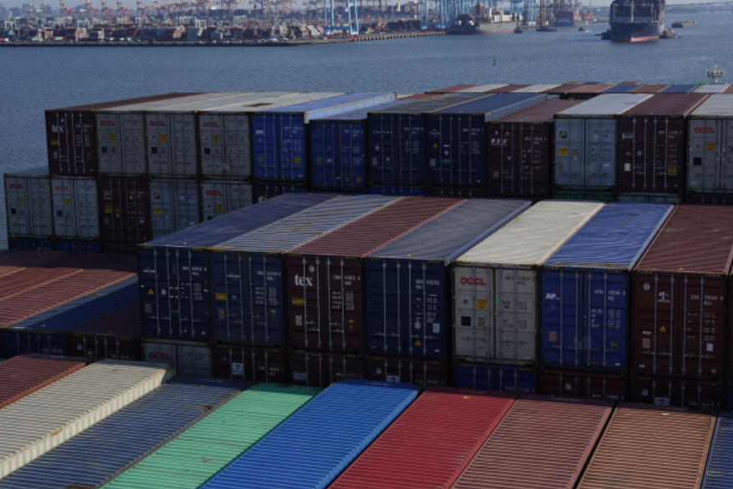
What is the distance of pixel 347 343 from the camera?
88.1ft

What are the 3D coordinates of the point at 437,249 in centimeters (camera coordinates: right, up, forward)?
(186, -12, 2706)

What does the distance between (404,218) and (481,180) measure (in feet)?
24.6

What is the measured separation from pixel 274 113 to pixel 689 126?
50.0 feet

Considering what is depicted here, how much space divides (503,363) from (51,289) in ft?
56.8

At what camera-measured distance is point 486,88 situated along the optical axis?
193 feet

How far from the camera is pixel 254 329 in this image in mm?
27384

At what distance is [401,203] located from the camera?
34.0 meters

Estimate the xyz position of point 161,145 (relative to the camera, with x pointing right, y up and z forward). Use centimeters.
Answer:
(-810, 390, 4079)

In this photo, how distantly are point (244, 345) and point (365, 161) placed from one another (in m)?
13.2

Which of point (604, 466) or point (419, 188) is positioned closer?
point (604, 466)

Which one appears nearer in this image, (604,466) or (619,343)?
(604,466)

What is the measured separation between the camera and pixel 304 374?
27.2 metres

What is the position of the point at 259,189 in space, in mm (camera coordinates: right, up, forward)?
(-4121, 2142, 39878)

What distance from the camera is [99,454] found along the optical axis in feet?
73.0

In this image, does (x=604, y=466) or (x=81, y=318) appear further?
(x=81, y=318)

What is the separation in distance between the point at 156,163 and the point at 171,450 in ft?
66.9

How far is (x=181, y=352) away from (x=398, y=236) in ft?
22.1

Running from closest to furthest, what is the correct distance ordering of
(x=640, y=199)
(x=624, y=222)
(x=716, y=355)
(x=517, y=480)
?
(x=517, y=480) → (x=716, y=355) → (x=624, y=222) → (x=640, y=199)

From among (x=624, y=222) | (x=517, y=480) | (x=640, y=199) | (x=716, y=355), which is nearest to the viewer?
(x=517, y=480)

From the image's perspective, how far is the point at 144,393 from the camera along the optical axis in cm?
2629

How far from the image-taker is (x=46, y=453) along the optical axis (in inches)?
892

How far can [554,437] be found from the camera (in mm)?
22257
